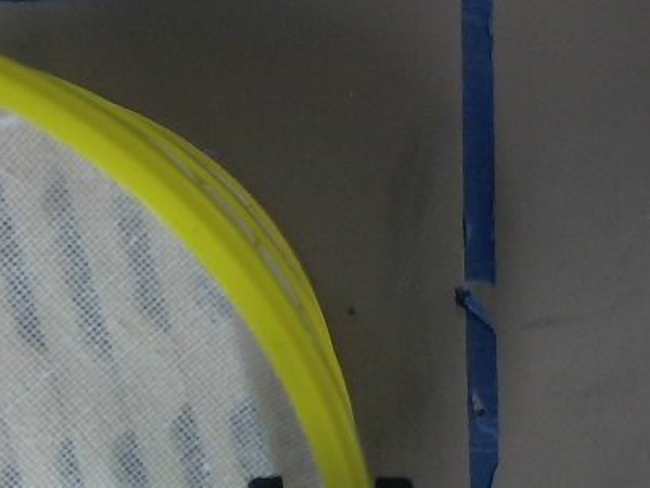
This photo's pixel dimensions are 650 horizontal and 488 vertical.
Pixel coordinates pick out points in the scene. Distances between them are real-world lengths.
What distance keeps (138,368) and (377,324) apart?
10.1 cm

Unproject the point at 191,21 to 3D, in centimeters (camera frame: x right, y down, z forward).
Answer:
(-4.2, -7.0, 23.4)

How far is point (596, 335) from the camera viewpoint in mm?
252

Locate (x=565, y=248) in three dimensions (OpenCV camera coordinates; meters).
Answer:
(0.078, 0.002, 0.248)

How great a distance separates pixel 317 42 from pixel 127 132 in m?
0.128

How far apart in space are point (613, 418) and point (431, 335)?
68 mm

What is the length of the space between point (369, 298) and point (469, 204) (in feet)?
0.146

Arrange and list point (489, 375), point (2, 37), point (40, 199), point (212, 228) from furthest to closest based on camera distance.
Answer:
point (489, 375), point (2, 37), point (40, 199), point (212, 228)

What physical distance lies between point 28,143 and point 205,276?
47 millimetres

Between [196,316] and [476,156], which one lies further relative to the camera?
[476,156]

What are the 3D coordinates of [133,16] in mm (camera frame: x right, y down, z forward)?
(-60, -72, 233)

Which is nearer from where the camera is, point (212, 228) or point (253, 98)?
point (212, 228)

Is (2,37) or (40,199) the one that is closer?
(40,199)

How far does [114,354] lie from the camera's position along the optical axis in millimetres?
166

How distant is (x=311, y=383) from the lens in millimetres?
127

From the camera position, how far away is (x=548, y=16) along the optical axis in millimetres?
239

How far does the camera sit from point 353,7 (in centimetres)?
23.6

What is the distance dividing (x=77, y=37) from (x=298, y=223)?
9.2cm

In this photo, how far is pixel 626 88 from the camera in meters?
0.243

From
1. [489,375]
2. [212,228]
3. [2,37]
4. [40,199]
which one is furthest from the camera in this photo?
[489,375]

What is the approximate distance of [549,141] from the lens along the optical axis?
0.244 metres

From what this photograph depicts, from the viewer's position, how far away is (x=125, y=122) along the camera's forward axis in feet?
0.410

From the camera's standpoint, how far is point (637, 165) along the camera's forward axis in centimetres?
24.6
